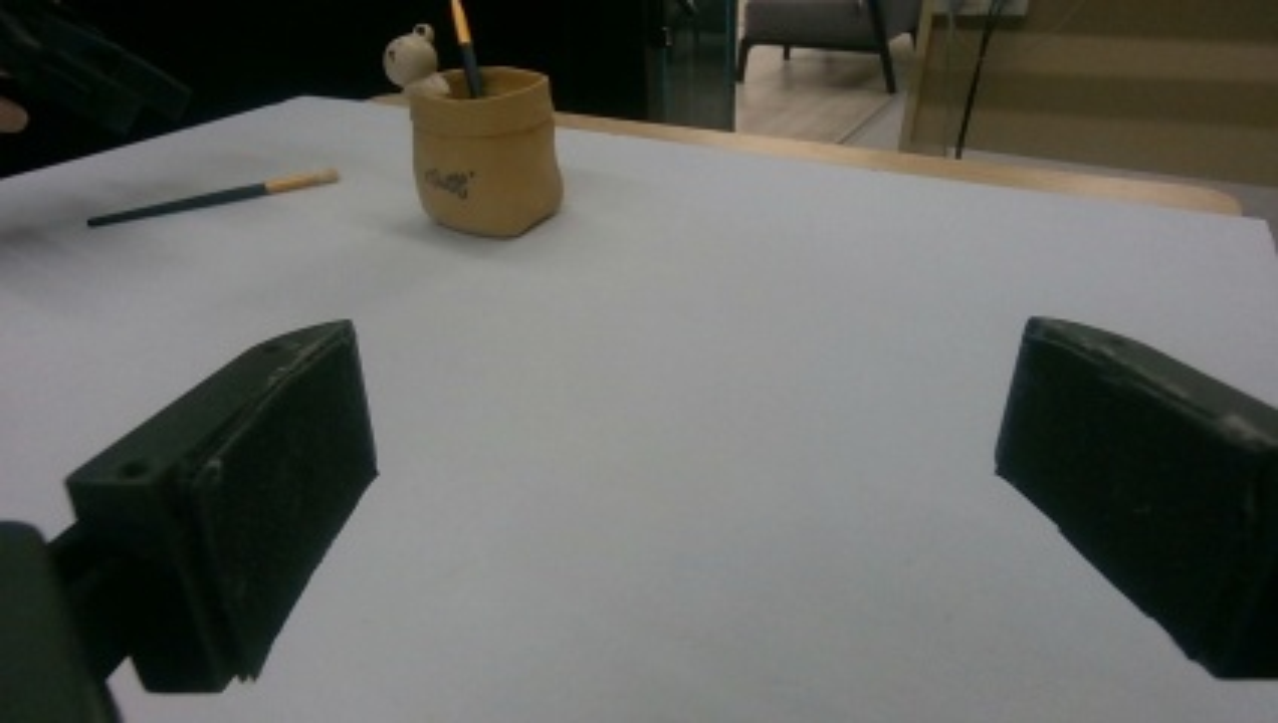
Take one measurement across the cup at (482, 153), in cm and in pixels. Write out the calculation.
Actual size ≈ 7.9 cm
Edge pixels: (413, 159), (554, 147)
Size in pixels = √((554 - 413)² + (159 - 147)²) = 142 px
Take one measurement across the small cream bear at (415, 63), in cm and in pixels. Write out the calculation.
Actual size ≈ 2.5 cm
Edge pixels: (388, 71), (435, 59)
Size in pixels = √((435 - 388)² + (71 - 59)²) = 49 px
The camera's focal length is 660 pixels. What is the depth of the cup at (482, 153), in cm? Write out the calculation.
Depth = focal length × actual size / size in pixels = 660 × 7.9 / 142 = 36.7 cm
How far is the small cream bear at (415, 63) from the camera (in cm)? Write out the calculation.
Depth = focal length × actual size / size in pixels = 660 × 2.5 / 49 = 33.7 cm
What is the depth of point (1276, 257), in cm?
30.4
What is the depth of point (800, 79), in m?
3.479
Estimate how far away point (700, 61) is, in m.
1.998
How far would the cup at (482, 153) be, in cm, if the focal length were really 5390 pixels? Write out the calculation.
Depth = focal length × actual size / size in pixels = 5390 × 7.9 / 142 = 299.9 cm
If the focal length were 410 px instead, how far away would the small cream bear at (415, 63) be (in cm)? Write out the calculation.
Depth = focal length × actual size / size in pixels = 410 × 2.5 / 49 = 20.9 cm
